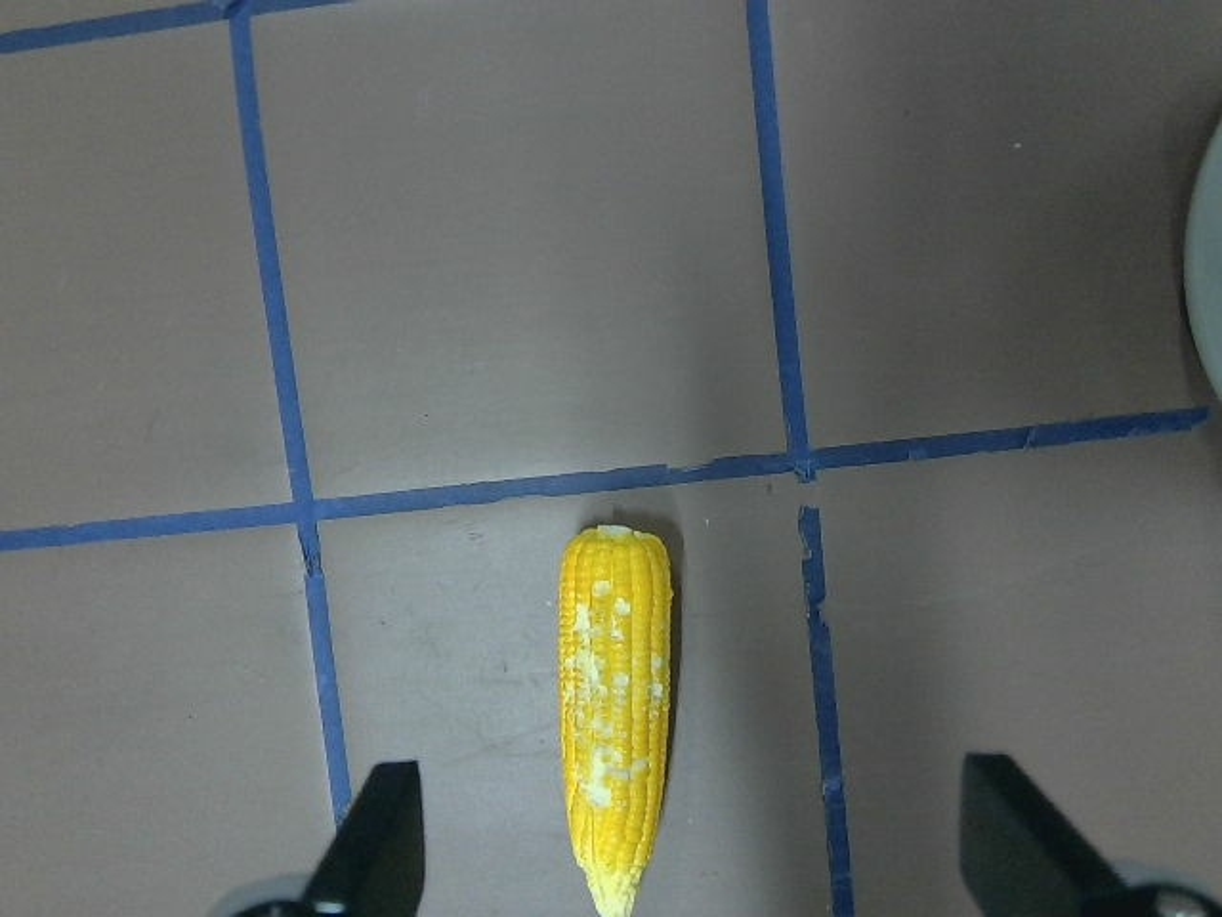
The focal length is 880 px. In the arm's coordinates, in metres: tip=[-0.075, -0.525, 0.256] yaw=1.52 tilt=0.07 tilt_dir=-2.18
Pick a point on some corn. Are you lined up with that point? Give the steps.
Corn: at (617, 568)
Where the gripper would land: (676, 545)
Gap right in the image: about -0.025 m
Gap up in the image: about -0.002 m
Image right, in the arm's axes = (cos(yaw), sin(yaw)) = (cos(1.52), sin(1.52)) = (0.051, 0.999)
Image up, in the arm's axes = (-sin(yaw), cos(yaw)) = (-0.999, 0.051)
Move = gap right * image right + gap up * image up = -0.025 * (0.051, 0.999) + (-0.002) * (-0.999, 0.051) = (0.001, -0.025) m
Target = tip + move = (-0.075, -0.525) + (0.001, -0.025) = (-0.074, -0.550) m
Distance to move = sqrt(0.001^2 + (-0.025)^2) = 0.025 m
Lined up (within 0.02 m)? 0.025 >= 0.02, so no
